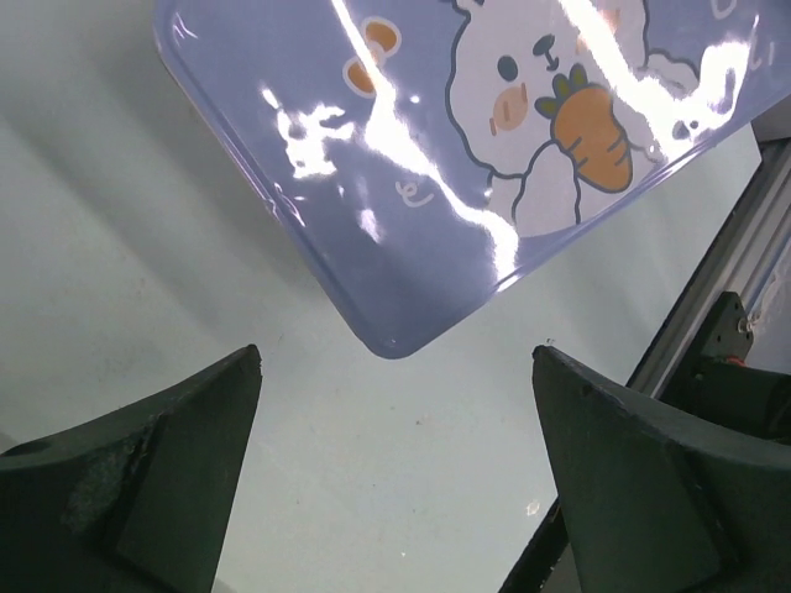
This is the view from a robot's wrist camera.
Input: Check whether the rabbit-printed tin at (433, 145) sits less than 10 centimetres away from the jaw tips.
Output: yes
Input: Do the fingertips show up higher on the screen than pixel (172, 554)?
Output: yes
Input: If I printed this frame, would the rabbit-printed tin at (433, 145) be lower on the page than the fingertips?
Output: no
